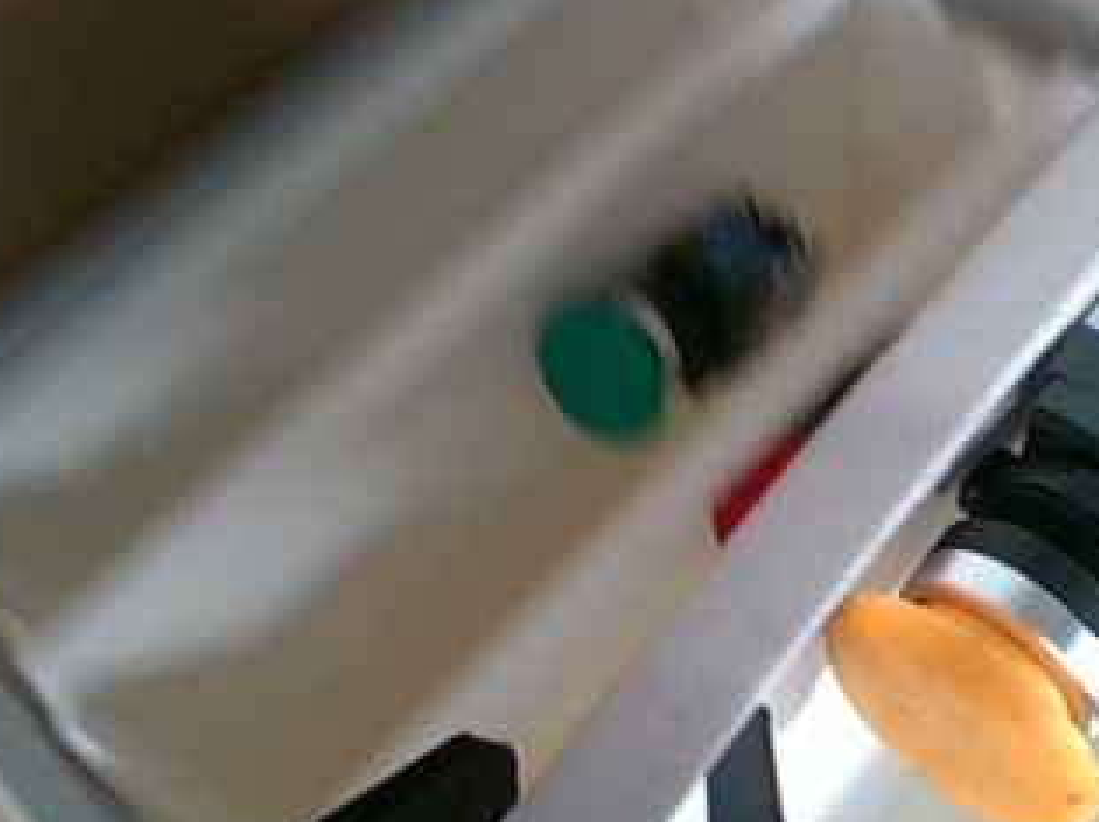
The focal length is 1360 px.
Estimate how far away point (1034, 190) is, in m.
0.169
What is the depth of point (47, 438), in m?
0.315
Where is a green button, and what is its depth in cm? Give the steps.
Location: (600, 365)
Opposite edges: (571, 303), (637, 434)
Apparent size = √((637 - 571)² + (434 - 303)²) = 147 px
True size ≈ 3.6 cm
Distance = focal length · true size / apparent size = 1360 · 3.6 / 147 = 33.3 cm
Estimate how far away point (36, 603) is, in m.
0.303
